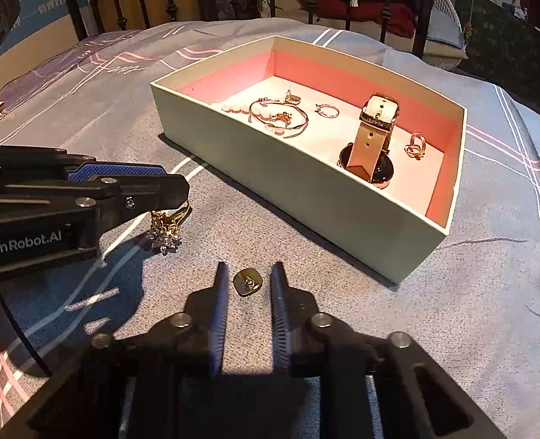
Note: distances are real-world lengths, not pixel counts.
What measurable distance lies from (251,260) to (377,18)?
52.26 inches

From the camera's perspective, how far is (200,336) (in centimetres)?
7.2

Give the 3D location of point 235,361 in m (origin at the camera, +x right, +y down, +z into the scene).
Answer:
(-0.014, 0.061, 0.101)

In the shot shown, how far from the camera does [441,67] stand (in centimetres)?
95.3

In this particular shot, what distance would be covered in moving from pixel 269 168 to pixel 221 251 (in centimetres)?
4.9

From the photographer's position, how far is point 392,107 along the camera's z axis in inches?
4.90

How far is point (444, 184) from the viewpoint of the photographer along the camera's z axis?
131 mm

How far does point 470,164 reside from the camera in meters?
0.18

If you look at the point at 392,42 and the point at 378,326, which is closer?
the point at 378,326

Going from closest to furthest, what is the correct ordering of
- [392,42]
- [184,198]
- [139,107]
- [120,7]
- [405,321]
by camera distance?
[405,321], [184,198], [139,107], [120,7], [392,42]

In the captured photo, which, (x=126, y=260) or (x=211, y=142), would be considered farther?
(x=211, y=142)

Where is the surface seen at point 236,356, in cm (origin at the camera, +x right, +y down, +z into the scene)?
(-1.3, 5.9, 10.2)

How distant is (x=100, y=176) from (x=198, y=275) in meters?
0.07

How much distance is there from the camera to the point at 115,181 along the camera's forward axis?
9.0 cm

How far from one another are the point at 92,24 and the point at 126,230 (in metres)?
1.15

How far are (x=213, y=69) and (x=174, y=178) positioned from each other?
12.5 centimetres

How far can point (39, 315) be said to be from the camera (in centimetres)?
9.7

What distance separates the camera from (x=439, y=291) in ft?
0.38

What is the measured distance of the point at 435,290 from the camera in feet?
0.39

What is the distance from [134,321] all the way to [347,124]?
20.8 cm

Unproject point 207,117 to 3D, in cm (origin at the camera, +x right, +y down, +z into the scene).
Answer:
(-3.4, -5.7, 13.7)

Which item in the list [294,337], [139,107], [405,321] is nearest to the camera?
[294,337]

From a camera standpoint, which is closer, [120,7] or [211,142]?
[211,142]
